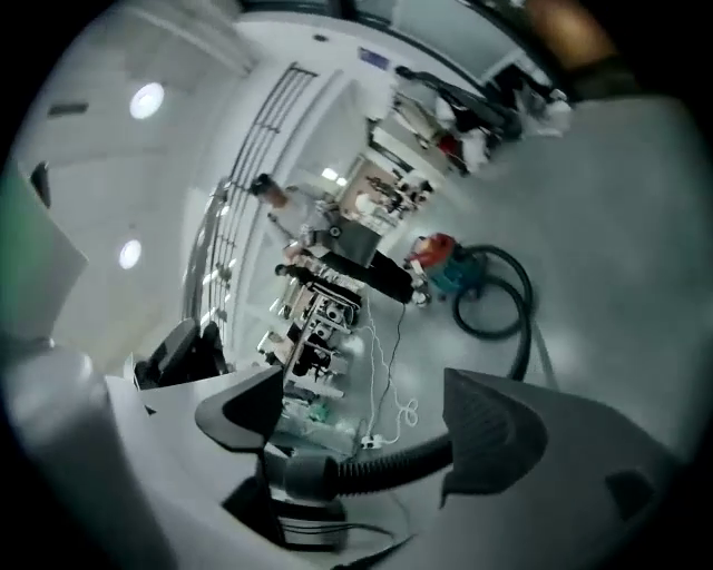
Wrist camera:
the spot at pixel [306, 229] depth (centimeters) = 110.3
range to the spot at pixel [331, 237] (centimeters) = 120.5
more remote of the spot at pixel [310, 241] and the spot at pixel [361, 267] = spot at pixel [361, 267]
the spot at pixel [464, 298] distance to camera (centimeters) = 103.0
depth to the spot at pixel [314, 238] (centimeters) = 112.7
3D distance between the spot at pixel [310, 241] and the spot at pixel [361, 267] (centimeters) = 48.2
